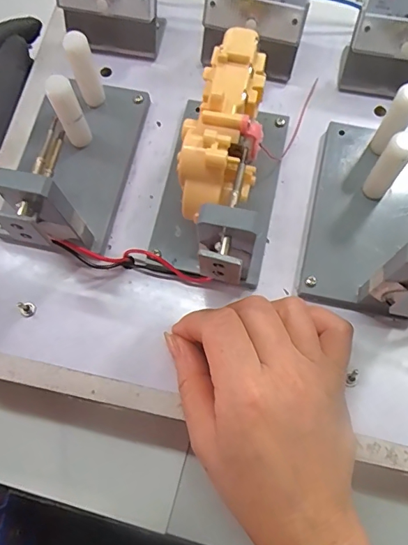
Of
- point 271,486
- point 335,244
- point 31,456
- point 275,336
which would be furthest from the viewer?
point 31,456

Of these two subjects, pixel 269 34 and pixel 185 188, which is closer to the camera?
pixel 185 188

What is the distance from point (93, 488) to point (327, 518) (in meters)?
0.17

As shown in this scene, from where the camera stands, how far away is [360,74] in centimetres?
30.6

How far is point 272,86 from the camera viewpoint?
1.036 feet

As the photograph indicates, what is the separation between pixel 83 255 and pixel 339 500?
0.19 m

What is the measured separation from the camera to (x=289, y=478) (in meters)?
0.20

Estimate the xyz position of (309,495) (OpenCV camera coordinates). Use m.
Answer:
(0.048, 0.102, 0.204)

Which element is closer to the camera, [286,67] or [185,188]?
[185,188]

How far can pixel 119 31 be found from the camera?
0.31 meters

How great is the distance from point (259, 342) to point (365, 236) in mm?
105

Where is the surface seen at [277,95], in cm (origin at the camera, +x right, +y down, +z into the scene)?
(5.1, -12.2, 31.5)

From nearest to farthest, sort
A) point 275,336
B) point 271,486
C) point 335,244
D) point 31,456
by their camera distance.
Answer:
point 271,486 → point 275,336 → point 335,244 → point 31,456

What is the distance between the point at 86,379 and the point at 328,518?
146 mm

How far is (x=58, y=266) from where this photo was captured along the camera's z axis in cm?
28.1

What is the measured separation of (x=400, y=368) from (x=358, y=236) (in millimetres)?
81

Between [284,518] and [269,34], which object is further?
[269,34]

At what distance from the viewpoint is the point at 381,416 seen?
252 millimetres

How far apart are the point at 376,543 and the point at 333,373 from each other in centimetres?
14.5

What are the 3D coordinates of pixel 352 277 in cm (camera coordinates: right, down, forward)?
(8.7, 0.3, 26.5)

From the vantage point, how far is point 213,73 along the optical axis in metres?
0.23

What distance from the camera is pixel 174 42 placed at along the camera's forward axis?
334mm

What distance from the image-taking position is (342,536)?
0.686 ft
